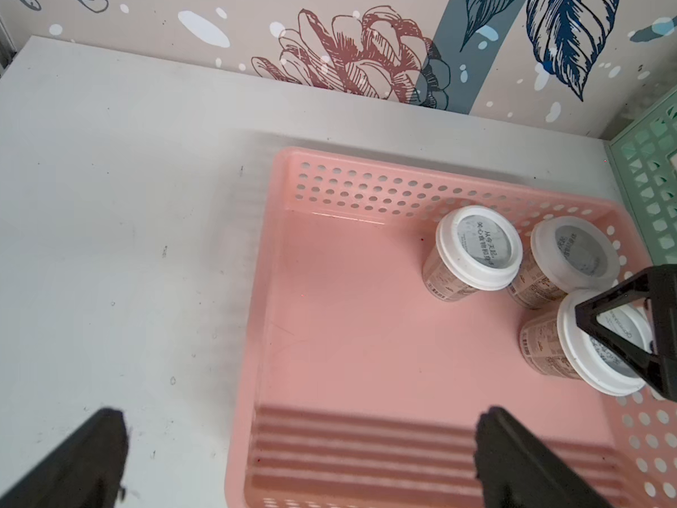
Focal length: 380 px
- Right or left — which way should the gripper go to back away from the Chobani cup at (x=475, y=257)?
= left
- Within the camera frame, is the Chobani cup situated up or down from the pink basket at (x=374, y=372)?
= up
- Moving left or right — which one takes the gripper away from the pink basket at (x=374, y=372)?
= left
